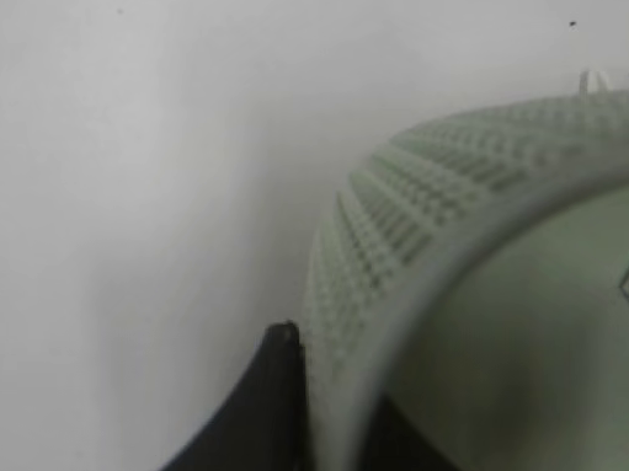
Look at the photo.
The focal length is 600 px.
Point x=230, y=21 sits 0.184 m from the camera.
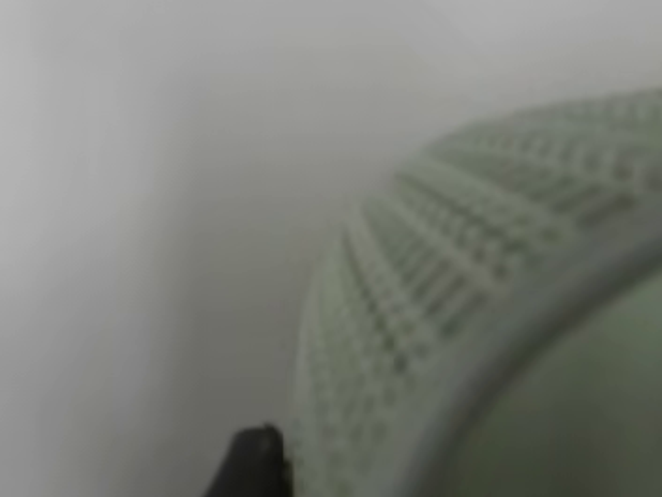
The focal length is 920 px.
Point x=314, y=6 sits 0.192 m from the camera.
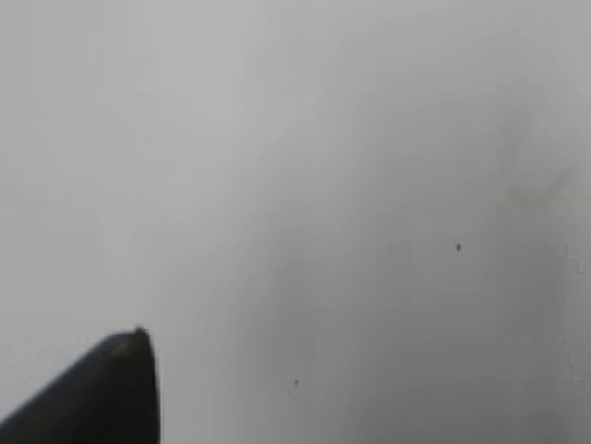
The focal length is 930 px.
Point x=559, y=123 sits 0.250 m from the camera.
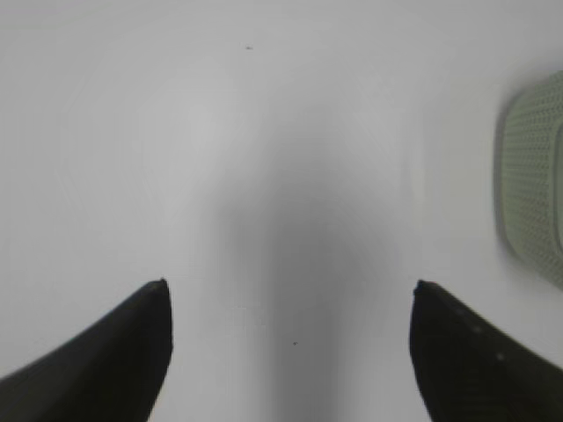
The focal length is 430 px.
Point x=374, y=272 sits 0.319 m from the camera.
